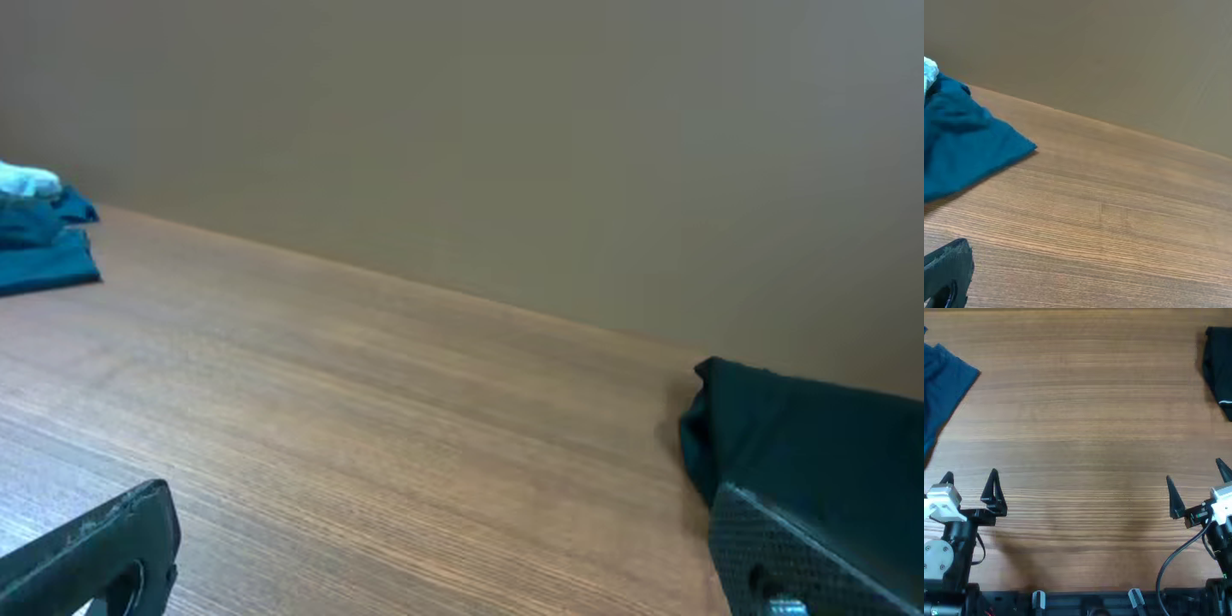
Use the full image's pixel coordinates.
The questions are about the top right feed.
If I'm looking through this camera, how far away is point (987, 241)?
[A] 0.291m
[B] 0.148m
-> [A] 0.291m
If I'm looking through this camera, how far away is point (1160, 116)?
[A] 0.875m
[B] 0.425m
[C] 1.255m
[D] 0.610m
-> [D] 0.610m
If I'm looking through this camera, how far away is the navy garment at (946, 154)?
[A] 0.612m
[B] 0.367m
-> [B] 0.367m
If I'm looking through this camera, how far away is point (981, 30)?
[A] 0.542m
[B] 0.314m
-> [A] 0.542m
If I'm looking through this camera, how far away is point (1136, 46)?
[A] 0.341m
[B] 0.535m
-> [B] 0.535m
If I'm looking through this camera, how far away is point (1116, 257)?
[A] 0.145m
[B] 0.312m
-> [B] 0.312m
